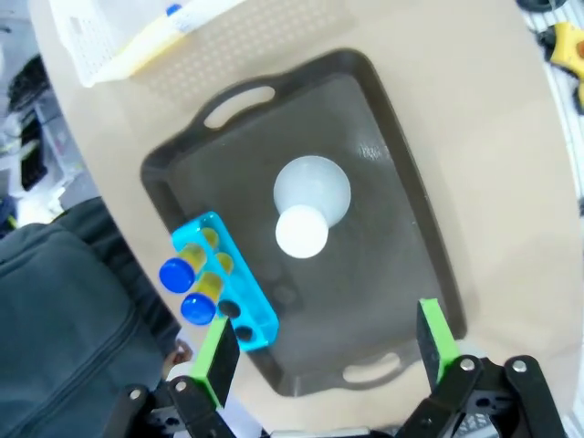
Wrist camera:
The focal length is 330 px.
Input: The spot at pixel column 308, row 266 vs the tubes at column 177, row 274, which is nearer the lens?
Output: The tubes at column 177, row 274.
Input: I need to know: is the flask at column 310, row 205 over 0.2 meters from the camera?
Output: Yes.
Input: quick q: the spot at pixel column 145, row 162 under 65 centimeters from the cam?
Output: Yes.
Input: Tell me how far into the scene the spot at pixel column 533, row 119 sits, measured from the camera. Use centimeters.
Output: ~31.4 centimeters.
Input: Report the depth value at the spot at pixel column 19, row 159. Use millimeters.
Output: ~1156 millimeters.
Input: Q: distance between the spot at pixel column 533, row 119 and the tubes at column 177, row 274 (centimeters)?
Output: ~43.5 centimeters.
